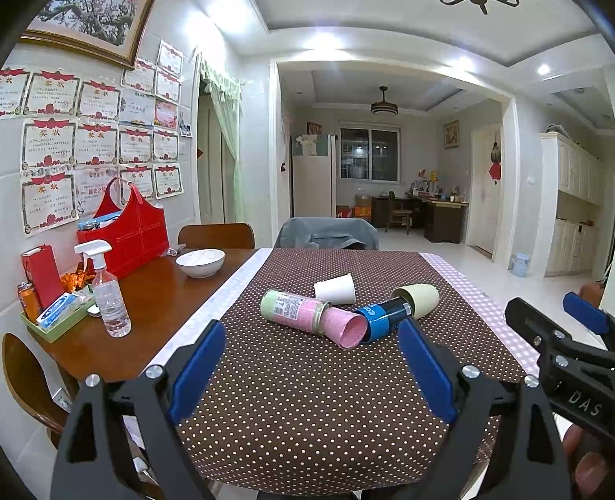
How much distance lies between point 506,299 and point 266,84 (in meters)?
3.379

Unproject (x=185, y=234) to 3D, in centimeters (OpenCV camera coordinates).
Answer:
(-64.6, -8.7, 116.7)

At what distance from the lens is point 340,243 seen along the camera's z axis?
1180 millimetres

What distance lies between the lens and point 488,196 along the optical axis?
3111 millimetres

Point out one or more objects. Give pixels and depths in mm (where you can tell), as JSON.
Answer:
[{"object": "pale green cup", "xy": [417, 298], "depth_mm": 441}, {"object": "red bag", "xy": [126, 233], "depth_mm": 708}, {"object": "white bowl", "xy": [200, 262]}, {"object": "blue label", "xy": [383, 317], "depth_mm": 401}, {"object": "spray bottle", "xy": [108, 296], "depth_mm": 378}, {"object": "brown dotted tablecloth", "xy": [309, 386], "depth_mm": 315}]

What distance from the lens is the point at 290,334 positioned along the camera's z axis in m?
0.448

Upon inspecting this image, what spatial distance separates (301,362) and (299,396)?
76mm

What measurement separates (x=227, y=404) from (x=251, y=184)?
95.37 inches

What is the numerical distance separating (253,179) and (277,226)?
58.2 cm

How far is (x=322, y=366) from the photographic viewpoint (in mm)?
360

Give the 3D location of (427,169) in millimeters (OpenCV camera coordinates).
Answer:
(2651, -1788, 4695)

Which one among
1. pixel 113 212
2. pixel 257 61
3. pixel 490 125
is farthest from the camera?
pixel 490 125

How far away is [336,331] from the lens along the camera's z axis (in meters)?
0.394

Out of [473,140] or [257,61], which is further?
[473,140]

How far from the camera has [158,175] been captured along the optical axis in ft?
3.743

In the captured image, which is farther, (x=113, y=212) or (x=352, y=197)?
(x=352, y=197)

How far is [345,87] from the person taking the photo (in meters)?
3.481

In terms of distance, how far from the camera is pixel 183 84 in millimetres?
1191
